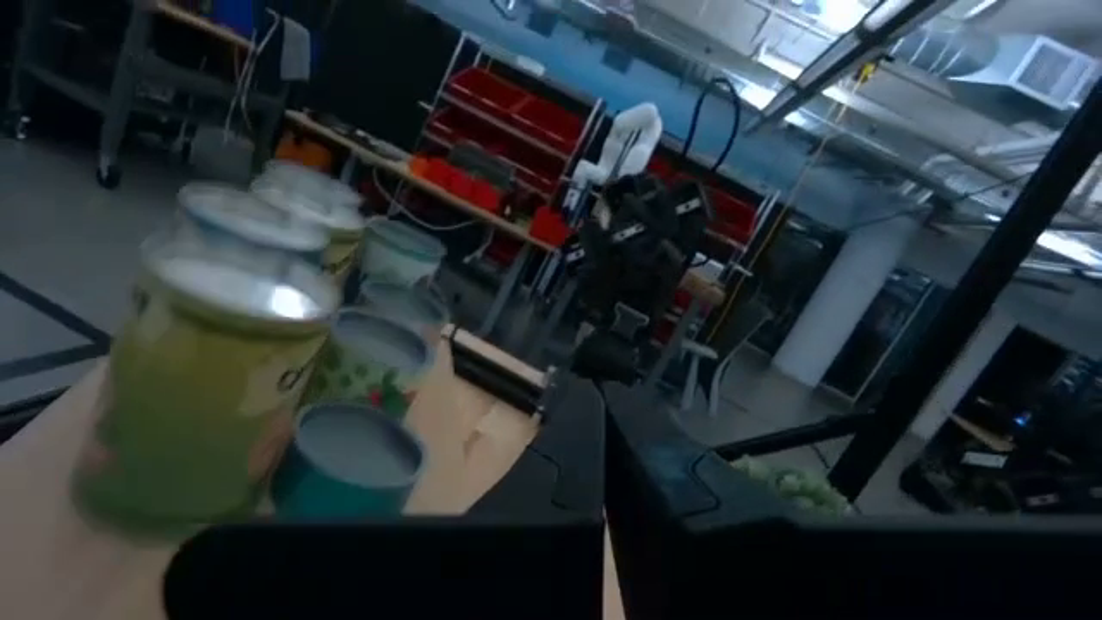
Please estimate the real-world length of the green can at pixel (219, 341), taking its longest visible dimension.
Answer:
105 mm.
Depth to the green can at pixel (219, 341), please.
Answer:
179 mm.
